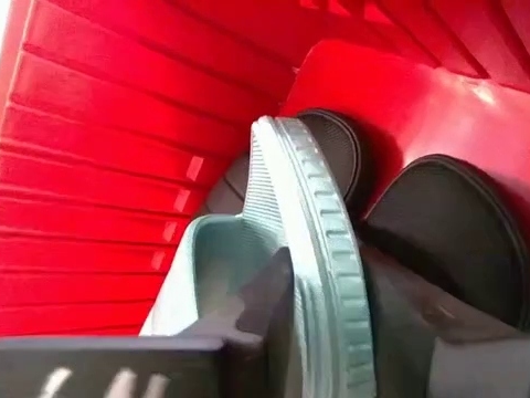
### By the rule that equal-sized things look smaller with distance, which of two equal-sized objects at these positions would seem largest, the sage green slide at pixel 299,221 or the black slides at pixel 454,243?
the sage green slide

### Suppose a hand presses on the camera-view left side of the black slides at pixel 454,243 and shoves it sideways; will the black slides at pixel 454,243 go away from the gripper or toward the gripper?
away from the gripper

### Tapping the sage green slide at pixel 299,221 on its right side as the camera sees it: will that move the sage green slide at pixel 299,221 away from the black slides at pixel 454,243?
yes

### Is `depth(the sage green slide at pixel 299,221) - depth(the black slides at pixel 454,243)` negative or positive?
negative

